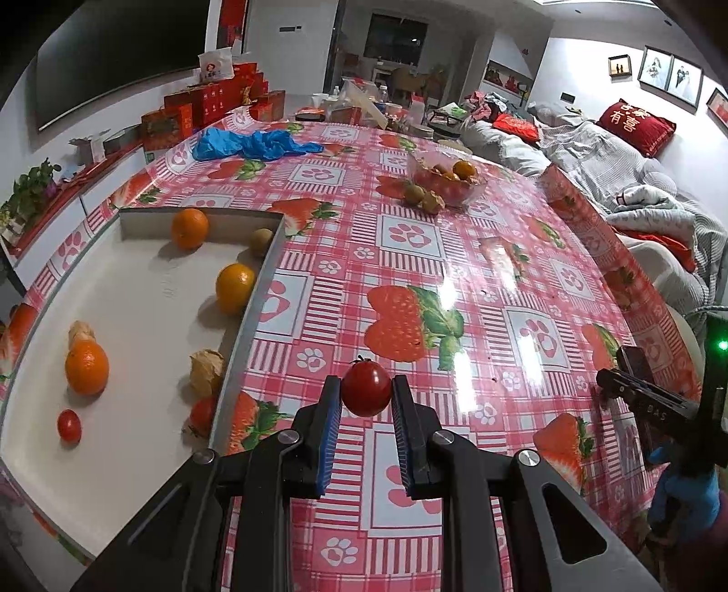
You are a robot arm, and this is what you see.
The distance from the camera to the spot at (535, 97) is one hundred ninety-one centimetres.
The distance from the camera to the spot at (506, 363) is twenty-one centimetres.
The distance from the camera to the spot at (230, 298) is eighteen centimetres.
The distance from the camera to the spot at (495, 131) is one hundred seventy-five centimetres.
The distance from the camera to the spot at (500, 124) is one hundred seventy-nine centimetres.
